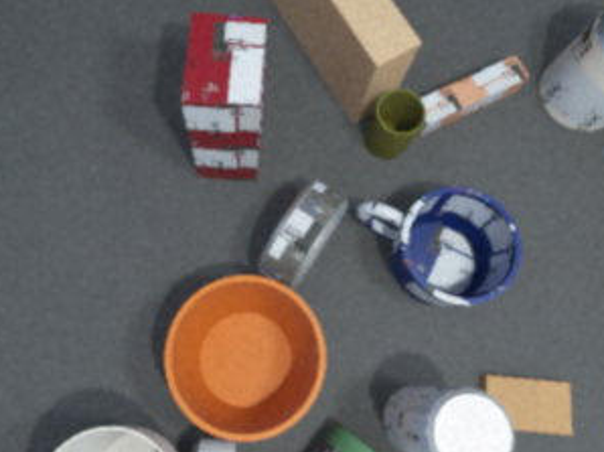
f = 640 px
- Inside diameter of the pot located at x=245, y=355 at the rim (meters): 0.103m
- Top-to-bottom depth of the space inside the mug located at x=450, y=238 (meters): 0.071m
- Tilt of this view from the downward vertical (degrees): 14°
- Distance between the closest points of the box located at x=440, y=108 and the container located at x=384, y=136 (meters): 0.010m
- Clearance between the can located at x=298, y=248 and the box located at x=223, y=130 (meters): 0.044m
